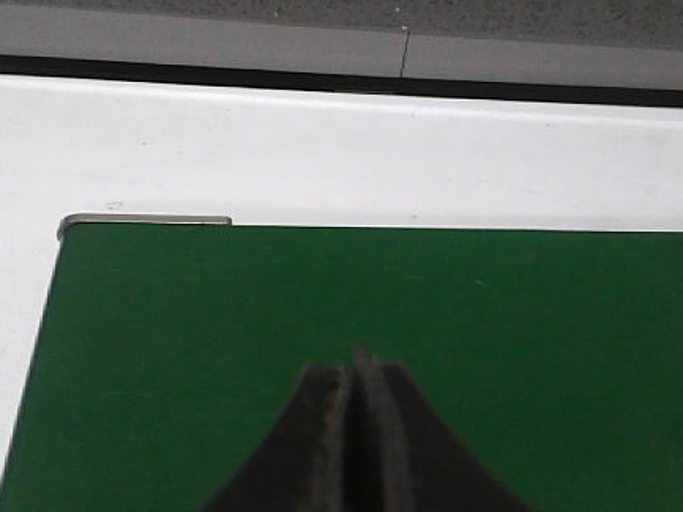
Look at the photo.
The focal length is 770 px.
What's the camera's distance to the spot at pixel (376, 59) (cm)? 53.2 cm
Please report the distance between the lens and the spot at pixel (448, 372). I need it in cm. 32.7 cm
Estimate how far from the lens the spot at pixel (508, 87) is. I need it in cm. 55.7 cm
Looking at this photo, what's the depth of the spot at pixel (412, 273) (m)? 0.359 m
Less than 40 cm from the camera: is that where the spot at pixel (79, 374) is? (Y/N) Y
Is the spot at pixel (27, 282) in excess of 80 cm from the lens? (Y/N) N
